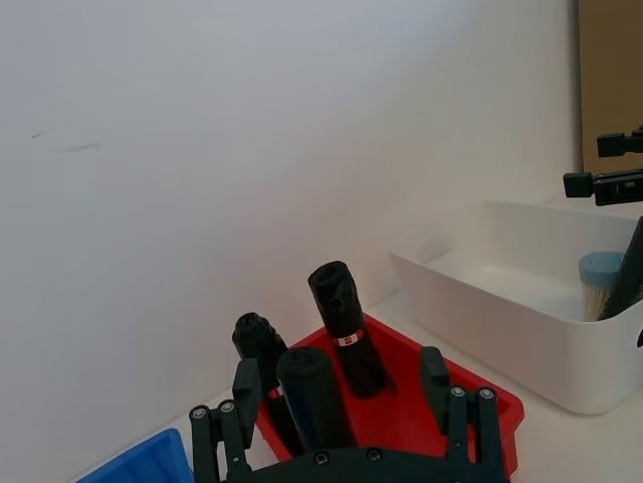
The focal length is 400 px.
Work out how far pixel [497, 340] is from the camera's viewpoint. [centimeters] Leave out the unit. 40.0
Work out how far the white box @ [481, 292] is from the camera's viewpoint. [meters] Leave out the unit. 0.385
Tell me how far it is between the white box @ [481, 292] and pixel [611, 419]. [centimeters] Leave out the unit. 15.7
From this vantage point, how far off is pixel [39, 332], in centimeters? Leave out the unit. 41.4
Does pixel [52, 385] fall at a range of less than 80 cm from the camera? yes
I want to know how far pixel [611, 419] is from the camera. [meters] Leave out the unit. 0.357
